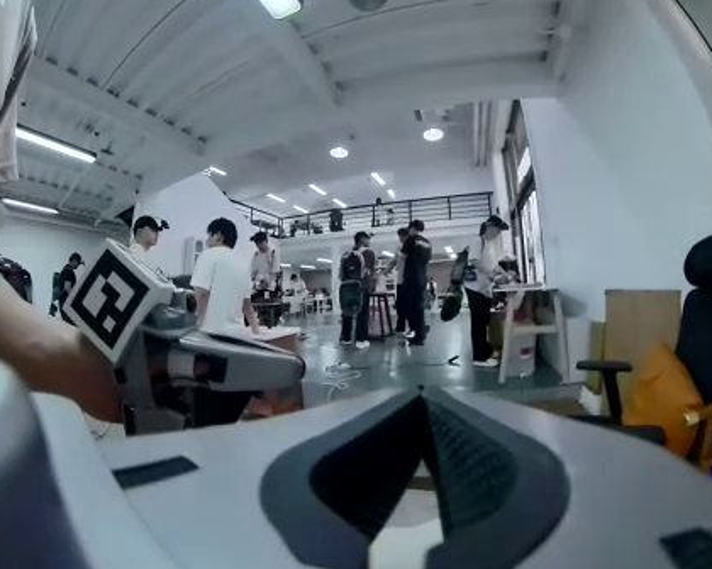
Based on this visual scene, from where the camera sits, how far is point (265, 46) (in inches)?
60.79

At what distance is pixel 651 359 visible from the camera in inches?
21.44

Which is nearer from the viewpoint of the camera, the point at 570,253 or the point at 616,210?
the point at 616,210

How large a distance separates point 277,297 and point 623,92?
3.806 meters

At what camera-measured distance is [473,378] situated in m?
1.962

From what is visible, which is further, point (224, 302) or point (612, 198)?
point (224, 302)

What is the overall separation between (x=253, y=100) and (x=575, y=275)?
11.193ft

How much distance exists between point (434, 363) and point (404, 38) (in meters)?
2.905

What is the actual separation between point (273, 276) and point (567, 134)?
3.487m

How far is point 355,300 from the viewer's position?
3416mm

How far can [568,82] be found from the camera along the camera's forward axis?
3.699 ft

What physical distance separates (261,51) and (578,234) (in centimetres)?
294.4

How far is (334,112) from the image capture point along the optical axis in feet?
6.866

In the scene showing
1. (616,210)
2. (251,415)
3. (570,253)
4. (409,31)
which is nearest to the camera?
(616,210)

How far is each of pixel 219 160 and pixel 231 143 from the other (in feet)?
1.036

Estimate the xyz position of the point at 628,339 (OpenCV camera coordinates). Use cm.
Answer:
(139.0, 34.0, 85.3)

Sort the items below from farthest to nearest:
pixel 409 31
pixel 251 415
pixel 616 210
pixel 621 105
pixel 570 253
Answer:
pixel 251 415
pixel 570 253
pixel 409 31
pixel 616 210
pixel 621 105

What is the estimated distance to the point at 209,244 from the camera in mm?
1851

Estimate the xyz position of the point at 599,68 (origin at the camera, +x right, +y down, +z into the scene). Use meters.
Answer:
(1.324, -1.281, 0.732)

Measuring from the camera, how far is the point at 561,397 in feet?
4.553

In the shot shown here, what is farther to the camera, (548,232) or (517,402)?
(548,232)

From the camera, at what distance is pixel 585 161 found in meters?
1.185

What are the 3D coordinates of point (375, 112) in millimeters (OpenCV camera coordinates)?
(101, -1494, 1965)
